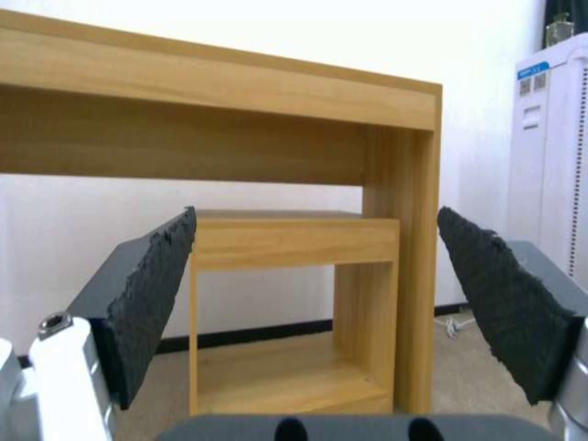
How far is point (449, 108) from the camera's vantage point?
152.1 centimetres

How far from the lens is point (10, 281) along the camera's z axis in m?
1.06

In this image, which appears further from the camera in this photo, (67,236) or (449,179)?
(449,179)

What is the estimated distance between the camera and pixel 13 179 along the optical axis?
3.420ft

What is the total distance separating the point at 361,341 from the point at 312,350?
7.33 inches

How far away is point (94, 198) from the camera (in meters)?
1.11

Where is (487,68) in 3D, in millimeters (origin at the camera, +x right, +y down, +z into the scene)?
(1031, -597, 1579)

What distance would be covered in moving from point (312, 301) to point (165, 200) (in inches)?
28.05

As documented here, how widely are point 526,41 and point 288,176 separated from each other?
1.58 meters

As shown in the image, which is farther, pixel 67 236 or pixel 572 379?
pixel 67 236

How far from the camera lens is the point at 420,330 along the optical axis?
79.1 centimetres

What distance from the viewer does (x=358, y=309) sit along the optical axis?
950mm

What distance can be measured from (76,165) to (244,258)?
0.58 metres

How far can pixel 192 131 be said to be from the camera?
0.93m

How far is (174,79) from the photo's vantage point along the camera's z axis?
608mm

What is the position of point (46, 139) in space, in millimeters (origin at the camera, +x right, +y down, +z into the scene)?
(-699, -164, 830)

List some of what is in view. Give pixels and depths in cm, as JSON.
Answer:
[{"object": "small wooden side table", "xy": [288, 239], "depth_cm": 70.8}]

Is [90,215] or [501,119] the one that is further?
[501,119]
